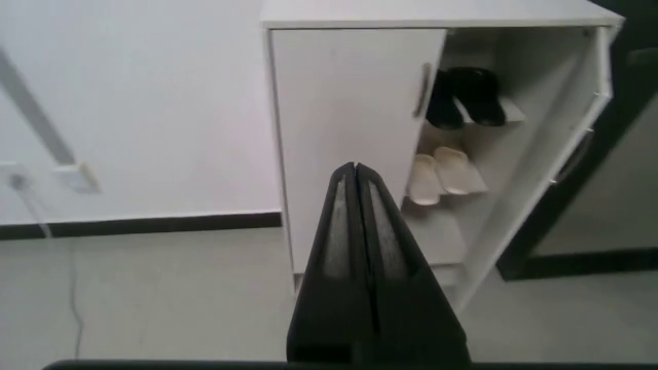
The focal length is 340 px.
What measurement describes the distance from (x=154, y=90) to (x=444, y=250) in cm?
86.5

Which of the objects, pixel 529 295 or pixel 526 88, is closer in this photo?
pixel 526 88

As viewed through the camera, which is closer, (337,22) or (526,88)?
(337,22)

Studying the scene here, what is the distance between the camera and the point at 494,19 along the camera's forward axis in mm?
462

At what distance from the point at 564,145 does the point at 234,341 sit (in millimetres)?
895

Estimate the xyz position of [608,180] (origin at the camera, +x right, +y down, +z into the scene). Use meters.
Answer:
(0.633, -0.020, 0.754)

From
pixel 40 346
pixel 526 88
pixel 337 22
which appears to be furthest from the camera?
pixel 40 346

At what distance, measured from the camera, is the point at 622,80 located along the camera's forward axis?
0.638 meters

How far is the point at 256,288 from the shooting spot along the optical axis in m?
1.017

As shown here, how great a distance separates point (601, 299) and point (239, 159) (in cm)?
119.9

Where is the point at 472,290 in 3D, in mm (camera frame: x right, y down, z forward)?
(416, 290, 965)

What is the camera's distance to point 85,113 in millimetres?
809

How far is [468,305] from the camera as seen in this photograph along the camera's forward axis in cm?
101.9

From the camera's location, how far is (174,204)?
1.051 meters

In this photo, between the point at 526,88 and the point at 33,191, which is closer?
the point at 526,88

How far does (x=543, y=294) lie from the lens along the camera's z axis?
1.054m

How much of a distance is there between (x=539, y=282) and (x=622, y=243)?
0.863 ft

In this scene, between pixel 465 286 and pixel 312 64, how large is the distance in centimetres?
82.0

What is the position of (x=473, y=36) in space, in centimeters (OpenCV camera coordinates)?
(33.0, -34.6, 75.9)

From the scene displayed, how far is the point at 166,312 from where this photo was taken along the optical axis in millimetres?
957

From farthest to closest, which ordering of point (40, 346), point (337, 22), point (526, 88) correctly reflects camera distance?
1. point (40, 346)
2. point (526, 88)
3. point (337, 22)

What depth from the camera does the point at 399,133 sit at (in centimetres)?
58.9

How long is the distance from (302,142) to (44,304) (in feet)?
3.142
